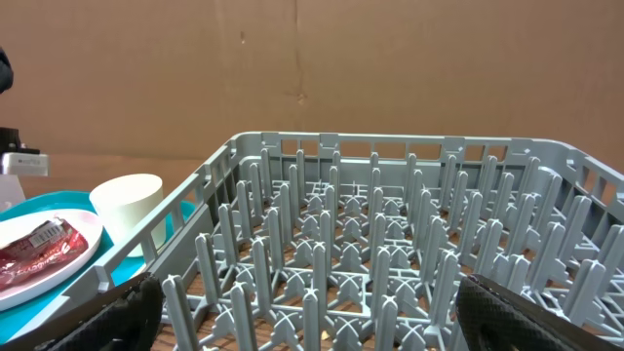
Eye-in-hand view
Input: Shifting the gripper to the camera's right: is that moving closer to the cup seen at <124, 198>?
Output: no
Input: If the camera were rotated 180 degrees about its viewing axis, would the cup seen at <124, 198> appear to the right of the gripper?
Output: yes
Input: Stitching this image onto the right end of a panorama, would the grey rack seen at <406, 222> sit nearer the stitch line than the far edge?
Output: no
